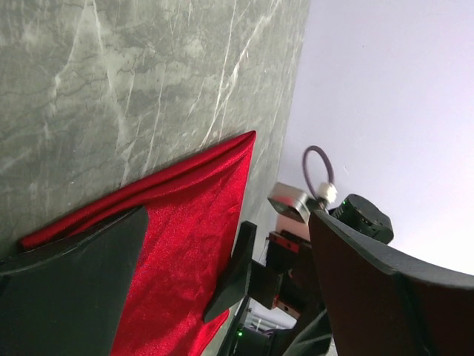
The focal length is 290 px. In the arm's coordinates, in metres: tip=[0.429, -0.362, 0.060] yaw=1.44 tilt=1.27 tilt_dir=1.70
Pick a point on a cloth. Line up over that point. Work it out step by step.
Cloth: at (193, 198)
Spot straight below the gripper: (156, 198)
Error right in the picture ≈ 0.040 m
Error up in the picture ≈ -0.032 m
Picture right, in the arm's axes = (cos(yaw), sin(yaw)) = (cos(1.44), sin(1.44)) = (0.130, 0.991)
Picture up, in the arm's axes = (-sin(yaw), cos(yaw)) = (-0.991, 0.130)
Move = error right * picture right + error up * picture up = 0.040 * (0.130, 0.991) + (-0.032) * (-0.991, 0.130) = (0.037, 0.035) m
Target = tip + move = (0.429, -0.362) + (0.037, 0.035) = (0.466, -0.327) m
Distance to move = sqrt(0.037^2 + 0.035^2) = 0.051 m
Already lined up (within 0.02 m)? 0.051 >= 0.02, so no
